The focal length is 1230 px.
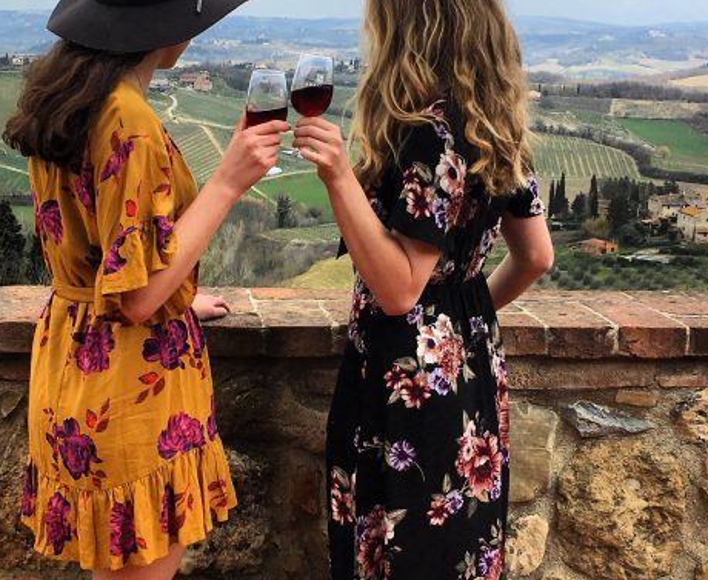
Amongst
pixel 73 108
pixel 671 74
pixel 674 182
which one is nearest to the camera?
pixel 73 108

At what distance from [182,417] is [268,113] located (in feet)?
1.82

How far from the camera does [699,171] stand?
30.7 ft

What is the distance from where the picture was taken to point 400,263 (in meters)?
2.02

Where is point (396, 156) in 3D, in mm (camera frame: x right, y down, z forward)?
(67, -217, 2025)

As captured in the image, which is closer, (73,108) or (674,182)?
(73,108)

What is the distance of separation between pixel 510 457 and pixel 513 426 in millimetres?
69

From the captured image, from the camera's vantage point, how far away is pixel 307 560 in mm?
2655

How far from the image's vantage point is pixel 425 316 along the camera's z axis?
2.15 m

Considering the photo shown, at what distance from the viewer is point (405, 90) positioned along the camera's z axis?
2.04 meters

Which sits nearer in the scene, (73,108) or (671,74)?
(73,108)

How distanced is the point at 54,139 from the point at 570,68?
10.9 metres

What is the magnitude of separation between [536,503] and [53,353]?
1.12 m

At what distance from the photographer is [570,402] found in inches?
104

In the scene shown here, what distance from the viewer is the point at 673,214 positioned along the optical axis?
6.57m

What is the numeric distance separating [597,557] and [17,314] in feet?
4.37

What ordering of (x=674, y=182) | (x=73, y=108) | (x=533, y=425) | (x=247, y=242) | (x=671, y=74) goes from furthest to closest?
(x=671, y=74) > (x=674, y=182) > (x=247, y=242) > (x=533, y=425) > (x=73, y=108)

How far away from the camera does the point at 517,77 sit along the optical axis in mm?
2097

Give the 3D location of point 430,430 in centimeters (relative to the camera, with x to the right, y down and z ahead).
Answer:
(13, 24, 215)

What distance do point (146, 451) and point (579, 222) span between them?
348 cm

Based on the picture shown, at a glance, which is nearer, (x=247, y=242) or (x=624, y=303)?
(x=624, y=303)

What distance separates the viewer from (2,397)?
2461 mm

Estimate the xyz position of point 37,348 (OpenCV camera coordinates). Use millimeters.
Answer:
(-566, 104, 2170)
